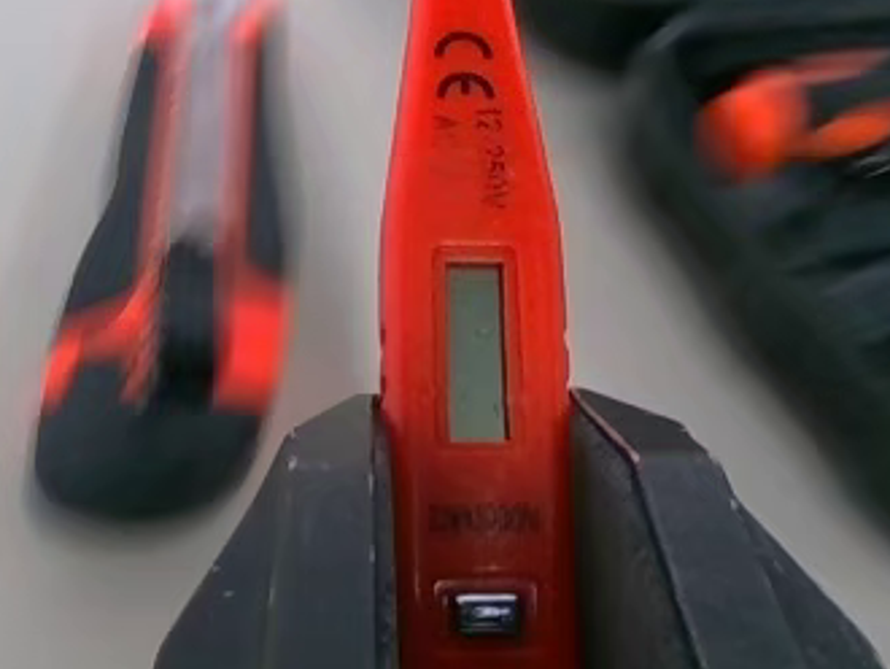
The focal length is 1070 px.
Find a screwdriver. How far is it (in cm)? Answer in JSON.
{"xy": [165, 357], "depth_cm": 16.2}
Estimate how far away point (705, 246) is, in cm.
21.4
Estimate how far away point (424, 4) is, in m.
0.10
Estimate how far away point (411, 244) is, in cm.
9.5
